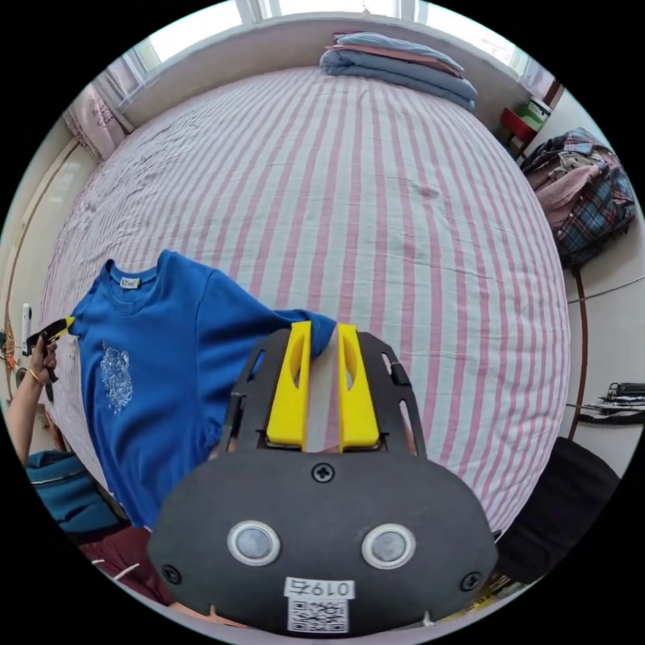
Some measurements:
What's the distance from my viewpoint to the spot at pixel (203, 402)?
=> The spot at pixel (203, 402) sits 181 mm from the camera.
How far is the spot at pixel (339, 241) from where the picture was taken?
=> The z-distance from the camera to the spot at pixel (339, 241) is 200 mm.
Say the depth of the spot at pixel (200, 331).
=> The spot at pixel (200, 331) lies at roughly 186 mm from the camera.
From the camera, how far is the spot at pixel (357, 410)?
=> The distance from the camera to the spot at pixel (357, 410) is 67 mm.
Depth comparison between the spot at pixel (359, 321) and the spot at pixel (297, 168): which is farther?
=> Of the spot at pixel (359, 321) and the spot at pixel (297, 168), the more remote from the camera is the spot at pixel (297, 168).
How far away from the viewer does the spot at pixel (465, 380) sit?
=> The spot at pixel (465, 380) is at a depth of 169 mm.
